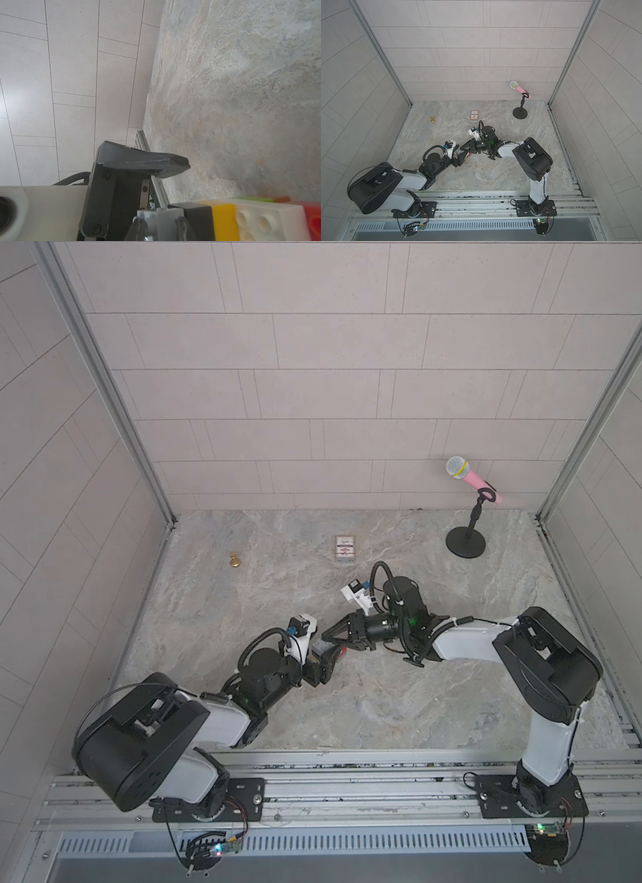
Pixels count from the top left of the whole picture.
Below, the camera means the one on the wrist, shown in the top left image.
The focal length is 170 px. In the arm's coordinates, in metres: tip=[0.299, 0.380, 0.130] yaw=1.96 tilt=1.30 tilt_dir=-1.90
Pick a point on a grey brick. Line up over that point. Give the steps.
Grey brick: at (158, 213)
Going straight down, the gripper lands at: (294, 210)
Offset right in the picture ≈ -0.010 m
Offset up in the picture ≈ 0.003 m
Picture right, in the arm's axes = (cos(yaw), sin(yaw)) = (cos(1.96), sin(1.96)) = (-0.379, 0.925)
Picture up, in the arm's axes = (-sin(yaw), cos(yaw)) = (-0.925, -0.379)
Move = offset right · picture right + offset up · picture up = -0.010 · (-0.379, 0.925) + 0.003 · (-0.925, -0.379) = (0.001, -0.010) m
Goal = tip + move = (0.299, 0.380) + (0.001, -0.010) = (0.300, 0.370) m
Length of the move = √(0.001² + (-0.010)²) = 0.010 m
Already lined up (within 0.02 m)? 0.010 < 0.02, so yes
